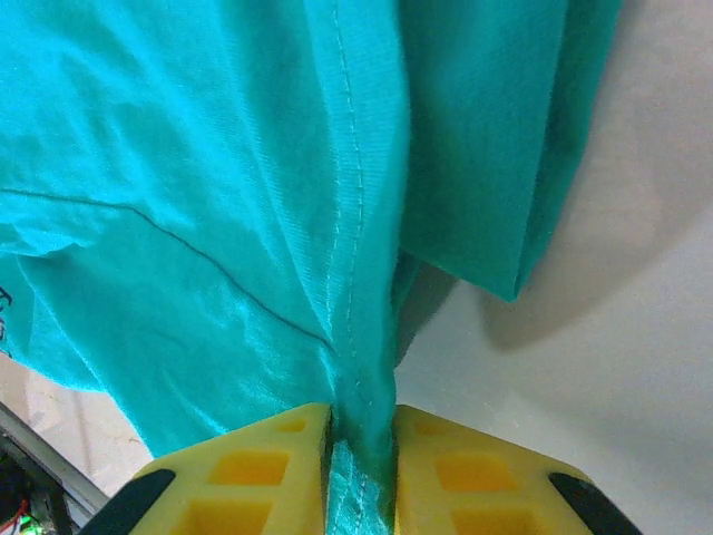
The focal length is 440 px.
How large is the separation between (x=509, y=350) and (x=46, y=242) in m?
0.202

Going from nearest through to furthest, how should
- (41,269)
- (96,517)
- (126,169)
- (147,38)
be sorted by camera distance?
1. (96,517)
2. (147,38)
3. (126,169)
4. (41,269)

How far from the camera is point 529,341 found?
9.4 cm

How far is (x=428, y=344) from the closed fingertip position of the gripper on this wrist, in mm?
28

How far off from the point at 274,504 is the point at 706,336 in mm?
76

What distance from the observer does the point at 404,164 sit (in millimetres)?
67

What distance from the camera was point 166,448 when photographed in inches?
6.51

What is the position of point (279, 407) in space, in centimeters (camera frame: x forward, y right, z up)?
(13.0, -2.2, -4.2)

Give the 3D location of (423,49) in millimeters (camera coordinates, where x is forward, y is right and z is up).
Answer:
(66, 11, 33)

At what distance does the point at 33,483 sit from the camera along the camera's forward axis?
1.294 ft

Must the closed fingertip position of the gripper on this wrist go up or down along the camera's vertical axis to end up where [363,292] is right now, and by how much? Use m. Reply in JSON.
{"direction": "up", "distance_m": 0.029}

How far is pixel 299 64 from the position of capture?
0.081 m

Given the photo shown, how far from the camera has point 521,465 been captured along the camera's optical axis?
0.066 metres

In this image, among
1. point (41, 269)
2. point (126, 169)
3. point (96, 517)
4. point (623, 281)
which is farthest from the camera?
point (41, 269)

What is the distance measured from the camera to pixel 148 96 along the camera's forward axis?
0.125m

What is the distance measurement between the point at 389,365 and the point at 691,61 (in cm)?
6.9

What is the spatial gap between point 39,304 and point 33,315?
1.4cm

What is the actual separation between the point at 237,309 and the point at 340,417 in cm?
6.1

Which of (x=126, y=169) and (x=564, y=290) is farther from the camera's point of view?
(x=126, y=169)

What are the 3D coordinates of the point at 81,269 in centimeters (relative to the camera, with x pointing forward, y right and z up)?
(19.4, -12.1, -0.1)

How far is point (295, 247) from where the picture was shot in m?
0.091

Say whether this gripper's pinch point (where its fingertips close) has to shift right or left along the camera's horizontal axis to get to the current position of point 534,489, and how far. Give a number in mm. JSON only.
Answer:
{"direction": "right", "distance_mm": 23}

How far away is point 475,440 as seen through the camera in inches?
2.88

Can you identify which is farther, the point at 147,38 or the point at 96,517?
the point at 147,38

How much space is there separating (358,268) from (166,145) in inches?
3.39

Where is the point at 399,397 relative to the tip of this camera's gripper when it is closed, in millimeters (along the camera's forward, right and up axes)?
(26, 11, -2)
